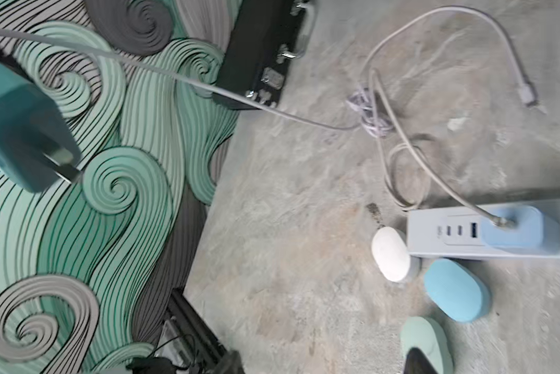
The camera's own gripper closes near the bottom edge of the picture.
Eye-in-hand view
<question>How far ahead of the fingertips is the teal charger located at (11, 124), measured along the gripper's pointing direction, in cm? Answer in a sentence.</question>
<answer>Only counting the approach direction, the teal charger located at (11, 124) is forward of the fingertip plane by 7.3 centimeters.</answer>
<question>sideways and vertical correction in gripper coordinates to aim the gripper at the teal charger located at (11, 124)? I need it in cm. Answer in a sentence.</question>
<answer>Aligning the claw with the teal charger located at (11, 124) in the gripper frame takes 12.6 centimeters to the left and 3.8 centimeters up.</answer>
